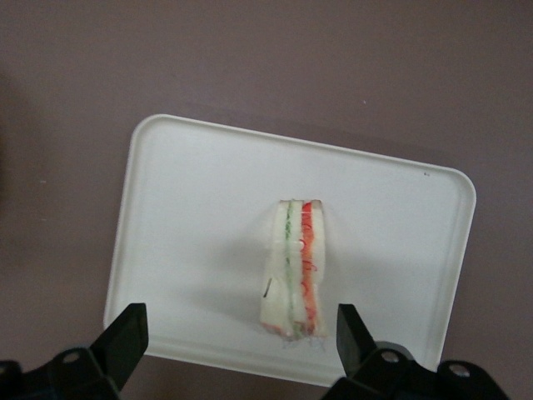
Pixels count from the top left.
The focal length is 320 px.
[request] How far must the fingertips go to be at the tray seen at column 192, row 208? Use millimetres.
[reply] 208 millimetres
